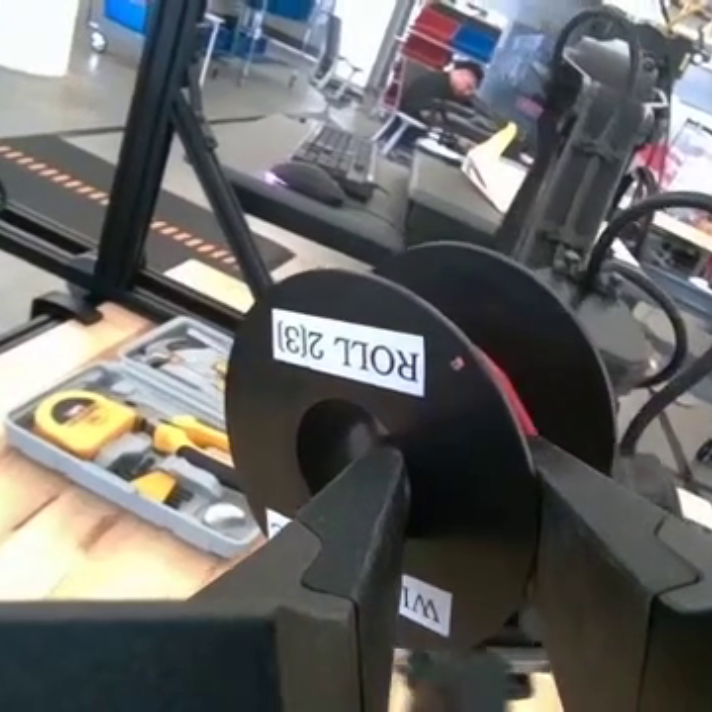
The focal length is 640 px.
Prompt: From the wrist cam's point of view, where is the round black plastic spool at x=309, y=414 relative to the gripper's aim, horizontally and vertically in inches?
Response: 1.0 inches left / 0.3 inches up

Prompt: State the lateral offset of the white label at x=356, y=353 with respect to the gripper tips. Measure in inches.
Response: 0.7 inches left

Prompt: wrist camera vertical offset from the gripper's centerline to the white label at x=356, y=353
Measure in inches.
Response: 0.8 inches up

